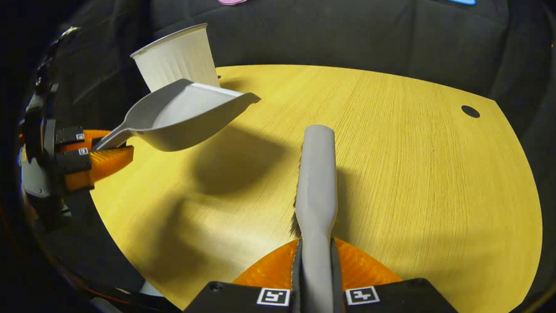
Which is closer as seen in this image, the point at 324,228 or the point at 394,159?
the point at 324,228

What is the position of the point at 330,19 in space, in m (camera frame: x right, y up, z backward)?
(0.114, 0.413, -0.395)

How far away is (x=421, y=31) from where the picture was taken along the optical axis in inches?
11.54

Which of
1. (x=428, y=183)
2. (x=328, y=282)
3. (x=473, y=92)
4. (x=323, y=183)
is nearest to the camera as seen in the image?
(x=328, y=282)

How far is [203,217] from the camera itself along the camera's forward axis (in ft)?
0.79

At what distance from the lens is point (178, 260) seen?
0.20m

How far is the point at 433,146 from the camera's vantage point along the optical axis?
0.24m

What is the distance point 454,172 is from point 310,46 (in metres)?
0.51

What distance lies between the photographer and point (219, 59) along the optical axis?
2.236 ft

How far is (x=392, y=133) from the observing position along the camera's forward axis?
274mm

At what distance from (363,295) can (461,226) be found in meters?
0.20

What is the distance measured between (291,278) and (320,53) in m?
0.59

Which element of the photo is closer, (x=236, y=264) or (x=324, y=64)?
(x=236, y=264)

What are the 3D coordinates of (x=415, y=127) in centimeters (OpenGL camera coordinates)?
(23.0, 5.8, -27.4)

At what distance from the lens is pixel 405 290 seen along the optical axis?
0.175 feet

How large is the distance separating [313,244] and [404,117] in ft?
1.02

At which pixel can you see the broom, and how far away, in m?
[315, 189], 0.136 m

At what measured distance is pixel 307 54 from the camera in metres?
0.52
